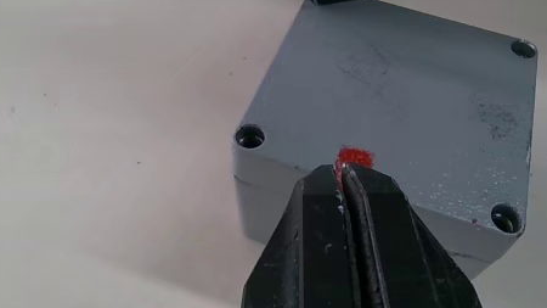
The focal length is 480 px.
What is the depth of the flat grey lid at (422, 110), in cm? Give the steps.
Real size ≈ 7.5 cm
Endpoints: (270, 68), (530, 140)
Size in the image = √((530 − 270)² + (140 − 68)²) = 270 px
Depth = focal length × real size ÷ size in the image = 480 × 7.5 ÷ 270 = 13.3 cm
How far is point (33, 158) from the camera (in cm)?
18.4
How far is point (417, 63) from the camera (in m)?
0.143
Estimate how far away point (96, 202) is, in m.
0.174
